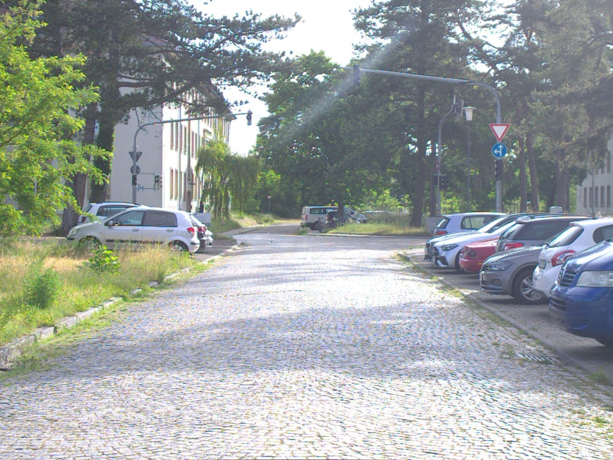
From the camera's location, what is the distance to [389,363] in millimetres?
13249

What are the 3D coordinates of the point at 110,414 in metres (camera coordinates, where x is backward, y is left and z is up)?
(-9.93, 1.48, -1.39)

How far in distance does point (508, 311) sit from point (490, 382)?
8851 millimetres

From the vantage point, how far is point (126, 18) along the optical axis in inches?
2143

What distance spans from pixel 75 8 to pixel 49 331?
3778 cm

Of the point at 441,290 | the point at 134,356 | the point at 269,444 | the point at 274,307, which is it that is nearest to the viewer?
the point at 269,444

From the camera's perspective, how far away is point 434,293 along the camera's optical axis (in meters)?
24.9

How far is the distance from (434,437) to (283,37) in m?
51.4

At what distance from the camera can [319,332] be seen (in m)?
16.2

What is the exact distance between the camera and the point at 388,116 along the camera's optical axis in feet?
259

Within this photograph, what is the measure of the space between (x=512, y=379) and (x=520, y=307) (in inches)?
370

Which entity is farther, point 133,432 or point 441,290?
point 441,290

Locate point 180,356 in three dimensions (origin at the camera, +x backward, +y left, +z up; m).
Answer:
(-13.76, 1.32, -1.32)

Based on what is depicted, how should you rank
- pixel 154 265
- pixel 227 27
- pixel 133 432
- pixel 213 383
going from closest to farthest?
pixel 133 432 < pixel 213 383 < pixel 154 265 < pixel 227 27

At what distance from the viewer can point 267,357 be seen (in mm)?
13641

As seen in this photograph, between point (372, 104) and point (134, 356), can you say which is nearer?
point (134, 356)

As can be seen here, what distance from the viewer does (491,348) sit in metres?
15.2

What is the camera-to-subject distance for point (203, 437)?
8.75 m

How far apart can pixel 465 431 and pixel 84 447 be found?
9.04 ft

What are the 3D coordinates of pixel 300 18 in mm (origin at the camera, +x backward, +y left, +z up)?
(-58595, 274, 9353)

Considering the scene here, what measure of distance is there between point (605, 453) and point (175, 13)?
161ft

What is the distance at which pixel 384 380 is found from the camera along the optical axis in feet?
39.1
